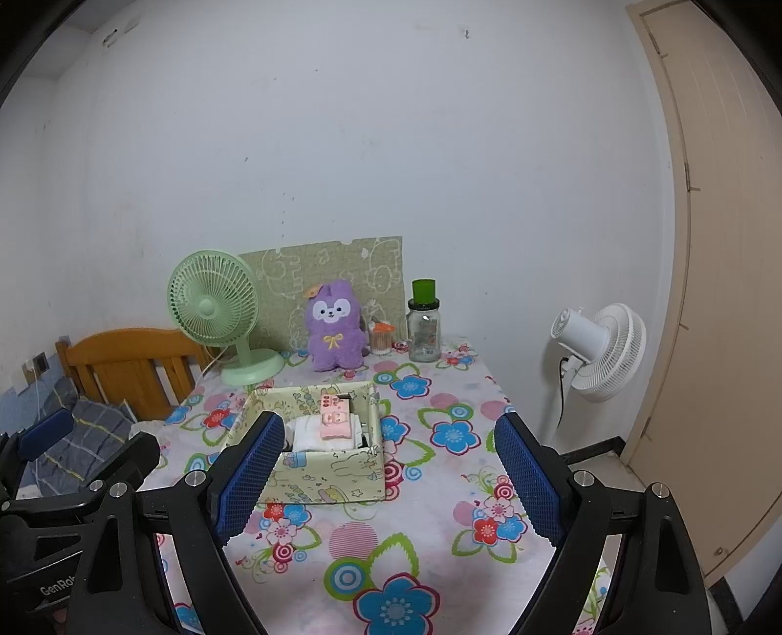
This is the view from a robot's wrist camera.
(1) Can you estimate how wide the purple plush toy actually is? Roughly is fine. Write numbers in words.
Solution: Twelve centimetres
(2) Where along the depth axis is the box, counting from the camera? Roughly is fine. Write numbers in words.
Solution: Thirty-two centimetres
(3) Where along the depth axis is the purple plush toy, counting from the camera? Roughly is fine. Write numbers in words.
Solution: Sixty-nine centimetres
